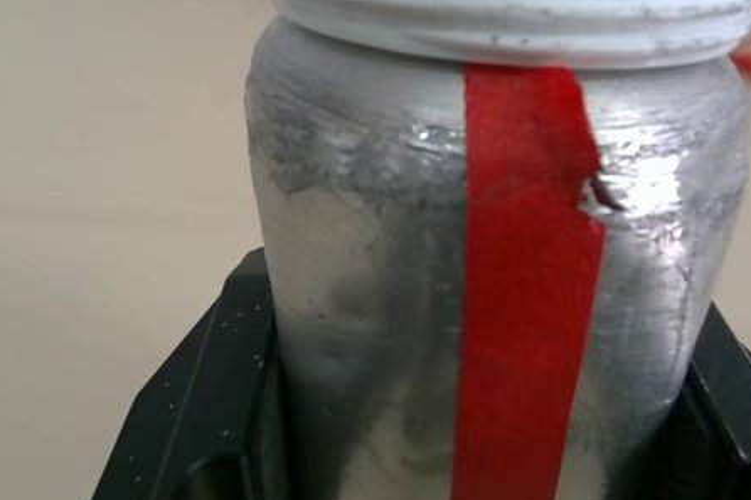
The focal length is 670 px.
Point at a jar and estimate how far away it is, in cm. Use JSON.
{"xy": [511, 317], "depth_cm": 5.5}
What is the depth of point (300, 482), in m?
0.072
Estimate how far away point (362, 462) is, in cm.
6.3
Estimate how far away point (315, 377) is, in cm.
6.3
